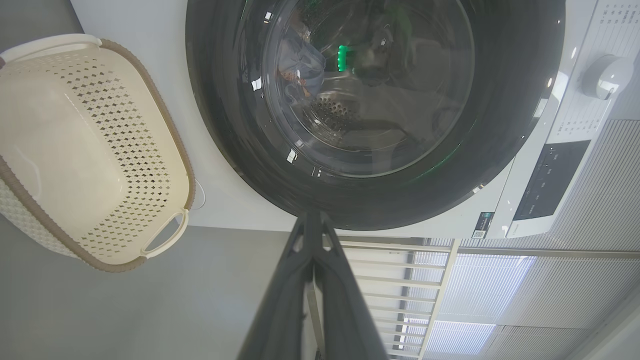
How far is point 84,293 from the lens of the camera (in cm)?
37.3

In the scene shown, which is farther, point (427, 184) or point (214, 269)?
point (214, 269)

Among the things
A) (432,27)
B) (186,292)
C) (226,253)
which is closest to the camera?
(432,27)

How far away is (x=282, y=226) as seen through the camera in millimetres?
509

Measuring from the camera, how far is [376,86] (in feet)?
1.21

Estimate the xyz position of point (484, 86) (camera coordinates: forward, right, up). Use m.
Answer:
(0.301, 0.207, 0.112)

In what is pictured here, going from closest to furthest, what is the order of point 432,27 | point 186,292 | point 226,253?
point 432,27 → point 186,292 → point 226,253

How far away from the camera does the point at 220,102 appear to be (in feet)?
1.12

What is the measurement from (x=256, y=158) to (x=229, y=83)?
11.3cm

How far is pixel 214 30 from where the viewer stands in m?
0.30

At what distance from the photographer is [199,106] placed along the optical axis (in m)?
0.36

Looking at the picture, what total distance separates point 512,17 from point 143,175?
1.989 feet

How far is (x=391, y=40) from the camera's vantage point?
0.33 m

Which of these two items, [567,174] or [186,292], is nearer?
[567,174]

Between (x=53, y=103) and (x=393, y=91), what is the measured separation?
20.21 inches

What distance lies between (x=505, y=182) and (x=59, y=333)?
721 mm

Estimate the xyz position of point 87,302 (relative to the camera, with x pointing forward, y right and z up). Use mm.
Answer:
(376, -380, -207)

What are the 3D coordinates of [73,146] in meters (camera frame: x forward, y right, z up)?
(0.378, -0.401, 0.047)

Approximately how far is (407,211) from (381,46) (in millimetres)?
252

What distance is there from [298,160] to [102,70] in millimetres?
311

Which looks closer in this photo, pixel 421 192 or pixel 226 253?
pixel 421 192

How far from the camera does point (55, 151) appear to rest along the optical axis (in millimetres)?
353

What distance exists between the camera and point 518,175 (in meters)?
0.37
